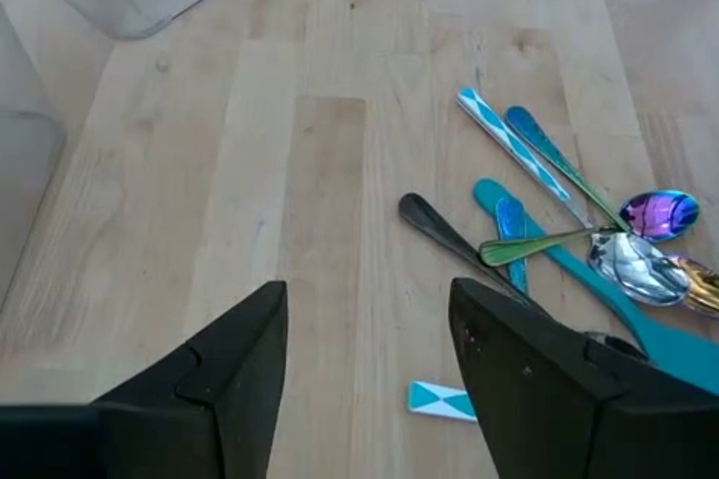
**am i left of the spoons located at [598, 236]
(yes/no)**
Yes.

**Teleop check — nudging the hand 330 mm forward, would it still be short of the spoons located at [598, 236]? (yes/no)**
No.

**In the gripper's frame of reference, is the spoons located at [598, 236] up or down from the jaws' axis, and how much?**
Down 58 mm.

